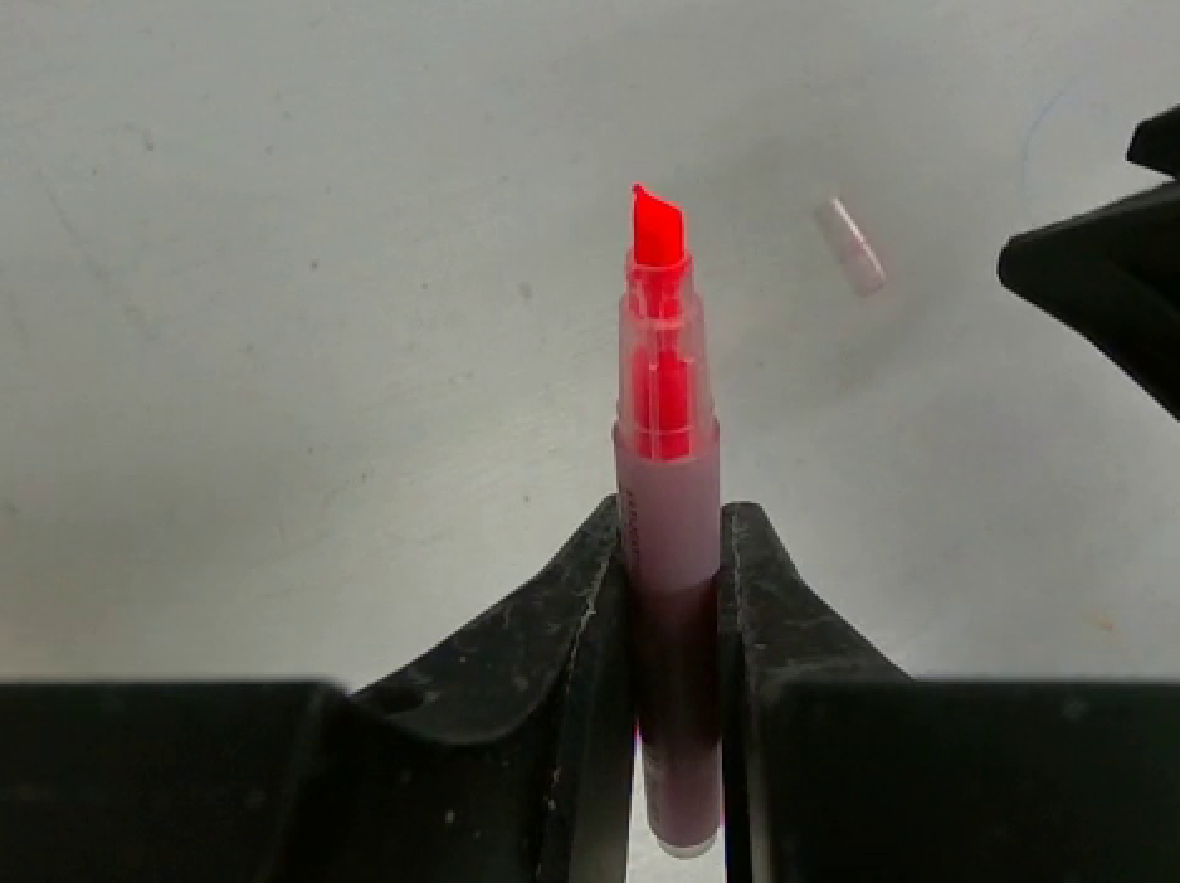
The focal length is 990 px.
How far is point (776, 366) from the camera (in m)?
0.369
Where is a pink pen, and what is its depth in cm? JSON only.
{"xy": [670, 504], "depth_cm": 10.5}
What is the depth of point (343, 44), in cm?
34.2
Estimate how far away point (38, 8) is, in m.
0.313
